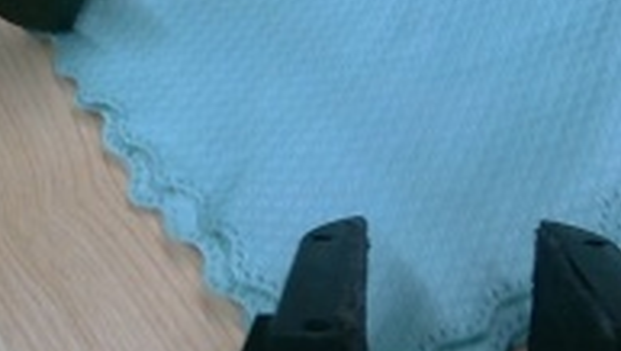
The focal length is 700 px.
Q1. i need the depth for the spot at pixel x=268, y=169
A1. Approximately 12.2cm.

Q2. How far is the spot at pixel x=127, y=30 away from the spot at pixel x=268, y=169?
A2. 5.7cm

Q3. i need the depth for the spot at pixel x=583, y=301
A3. It's about 7.2cm away.

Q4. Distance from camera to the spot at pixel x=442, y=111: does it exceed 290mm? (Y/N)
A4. N

